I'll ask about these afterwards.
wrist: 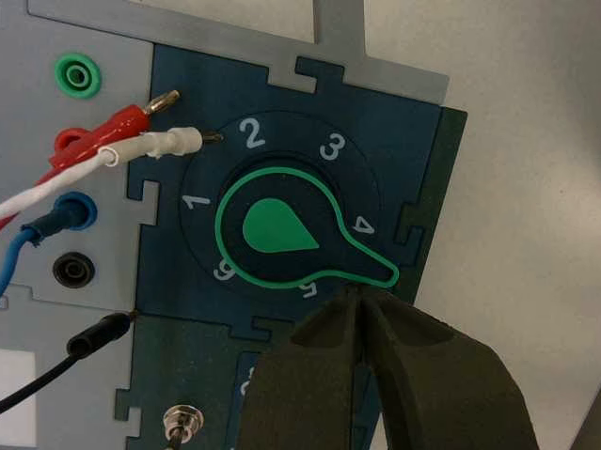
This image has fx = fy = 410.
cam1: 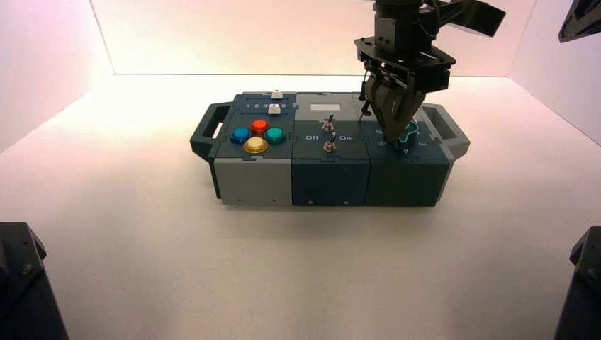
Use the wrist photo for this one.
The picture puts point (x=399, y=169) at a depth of 148 millimetres.
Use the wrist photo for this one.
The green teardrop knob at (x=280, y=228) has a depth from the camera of 133 millimetres.
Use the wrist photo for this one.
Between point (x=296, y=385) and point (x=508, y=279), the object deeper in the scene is point (x=508, y=279).
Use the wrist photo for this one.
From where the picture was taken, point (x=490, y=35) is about 215 millimetres away.
